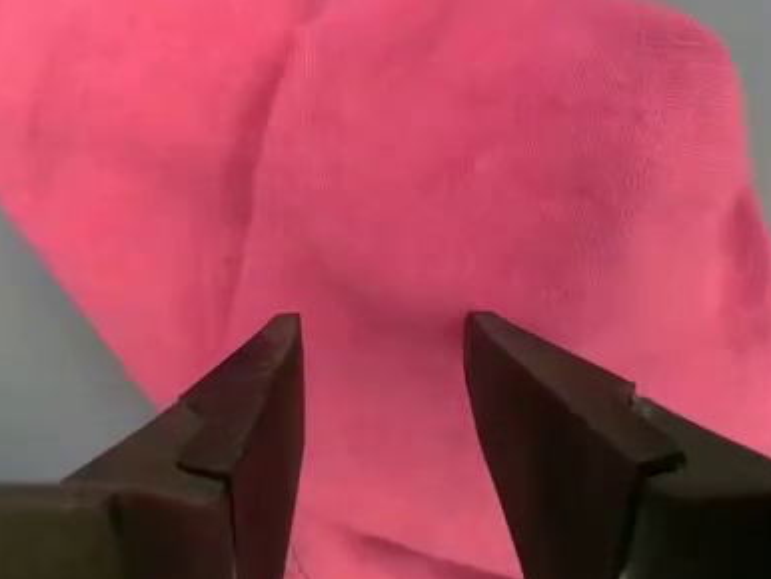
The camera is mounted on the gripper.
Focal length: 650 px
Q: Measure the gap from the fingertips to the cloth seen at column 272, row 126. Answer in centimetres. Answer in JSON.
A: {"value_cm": 5.5}
